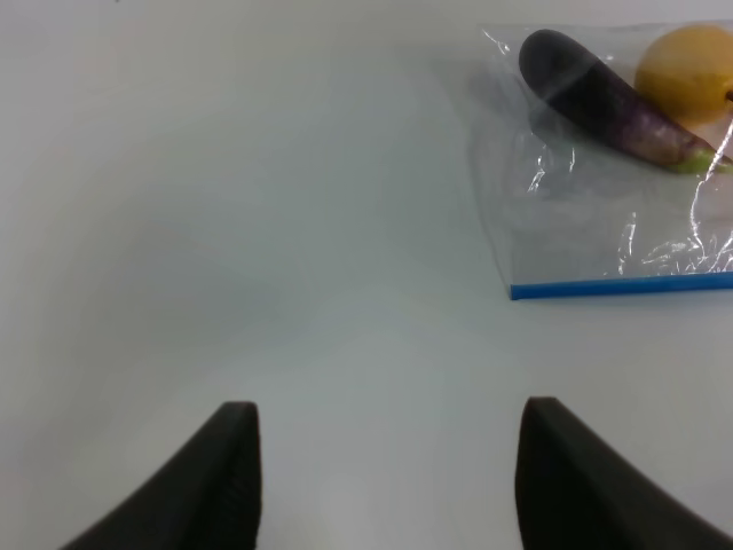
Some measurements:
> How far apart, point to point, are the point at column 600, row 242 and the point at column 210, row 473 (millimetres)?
About 362 millimetres
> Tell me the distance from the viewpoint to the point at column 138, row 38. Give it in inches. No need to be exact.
About 20 inches
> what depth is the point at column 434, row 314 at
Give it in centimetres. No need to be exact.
About 38 centimetres
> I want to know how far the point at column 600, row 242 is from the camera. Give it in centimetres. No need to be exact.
About 42 centimetres
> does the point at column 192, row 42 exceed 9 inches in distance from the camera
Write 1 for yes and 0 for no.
1
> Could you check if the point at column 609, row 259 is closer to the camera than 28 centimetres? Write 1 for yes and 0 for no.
0
